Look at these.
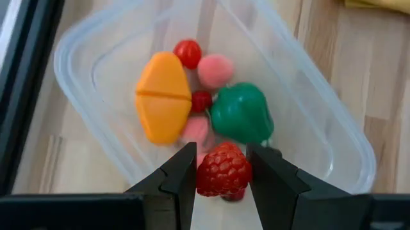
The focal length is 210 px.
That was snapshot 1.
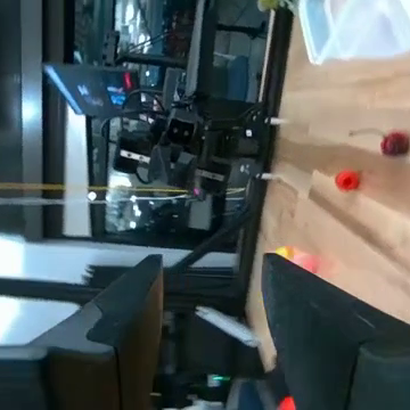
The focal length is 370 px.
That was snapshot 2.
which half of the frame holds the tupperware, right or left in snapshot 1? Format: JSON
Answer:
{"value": "left"}
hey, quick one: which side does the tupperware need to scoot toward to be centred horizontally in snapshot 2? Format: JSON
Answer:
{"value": "left"}
